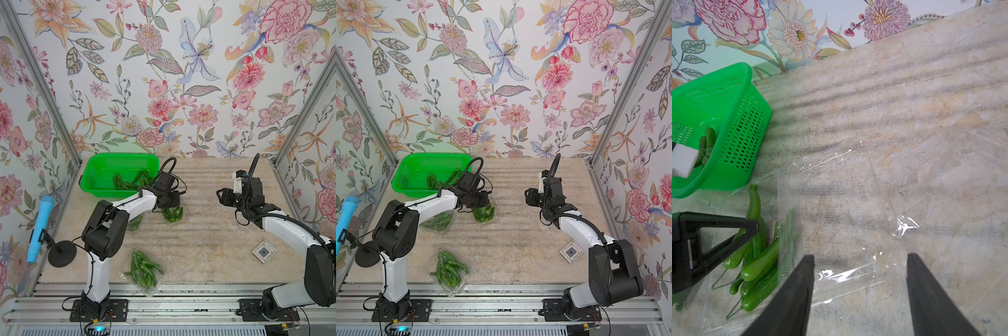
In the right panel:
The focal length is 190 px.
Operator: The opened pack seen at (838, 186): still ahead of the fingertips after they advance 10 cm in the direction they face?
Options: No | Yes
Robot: Yes
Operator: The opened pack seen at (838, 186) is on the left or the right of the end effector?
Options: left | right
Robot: left
